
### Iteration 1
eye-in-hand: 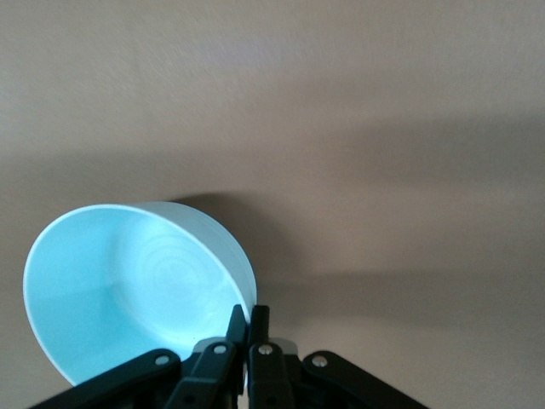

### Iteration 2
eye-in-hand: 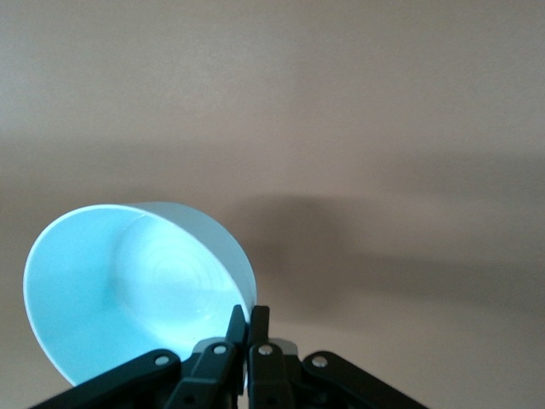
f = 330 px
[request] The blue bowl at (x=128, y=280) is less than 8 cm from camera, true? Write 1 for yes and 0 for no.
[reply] 0
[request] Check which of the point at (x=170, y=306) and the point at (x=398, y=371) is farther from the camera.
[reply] point at (x=398, y=371)
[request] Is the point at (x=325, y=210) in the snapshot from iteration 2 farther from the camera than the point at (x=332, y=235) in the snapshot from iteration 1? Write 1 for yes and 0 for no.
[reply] 1
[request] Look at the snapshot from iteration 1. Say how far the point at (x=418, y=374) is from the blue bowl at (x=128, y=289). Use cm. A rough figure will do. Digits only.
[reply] 18
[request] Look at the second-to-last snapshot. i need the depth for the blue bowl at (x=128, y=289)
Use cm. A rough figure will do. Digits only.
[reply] 20
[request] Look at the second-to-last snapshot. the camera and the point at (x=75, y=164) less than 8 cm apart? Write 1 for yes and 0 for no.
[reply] 0
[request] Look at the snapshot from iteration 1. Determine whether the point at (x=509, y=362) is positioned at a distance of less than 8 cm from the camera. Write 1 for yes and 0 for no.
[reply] 0
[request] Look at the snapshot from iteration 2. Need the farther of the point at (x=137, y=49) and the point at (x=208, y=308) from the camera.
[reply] point at (x=137, y=49)
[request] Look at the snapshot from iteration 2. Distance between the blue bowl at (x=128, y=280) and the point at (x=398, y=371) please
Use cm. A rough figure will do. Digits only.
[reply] 24
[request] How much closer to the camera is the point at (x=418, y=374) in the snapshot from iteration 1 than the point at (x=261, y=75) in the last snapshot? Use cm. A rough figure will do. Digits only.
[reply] 6
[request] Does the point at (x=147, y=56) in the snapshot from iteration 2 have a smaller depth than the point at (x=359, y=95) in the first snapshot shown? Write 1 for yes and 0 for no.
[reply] 0
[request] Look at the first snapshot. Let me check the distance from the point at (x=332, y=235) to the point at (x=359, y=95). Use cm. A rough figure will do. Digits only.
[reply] 7
